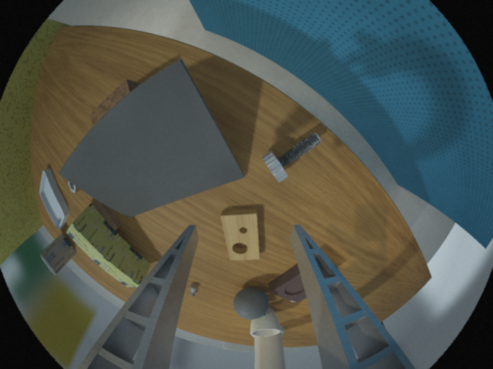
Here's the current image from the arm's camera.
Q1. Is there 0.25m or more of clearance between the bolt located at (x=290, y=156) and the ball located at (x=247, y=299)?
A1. no

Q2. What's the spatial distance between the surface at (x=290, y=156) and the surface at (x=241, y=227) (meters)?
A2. about 0.10m

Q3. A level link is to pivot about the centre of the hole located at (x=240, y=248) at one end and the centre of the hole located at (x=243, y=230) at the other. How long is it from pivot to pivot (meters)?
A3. about 0.03m

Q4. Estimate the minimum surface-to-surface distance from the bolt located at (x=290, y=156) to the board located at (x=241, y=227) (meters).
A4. about 0.04m

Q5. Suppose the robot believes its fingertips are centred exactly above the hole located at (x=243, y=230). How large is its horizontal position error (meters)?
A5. about 0.05m

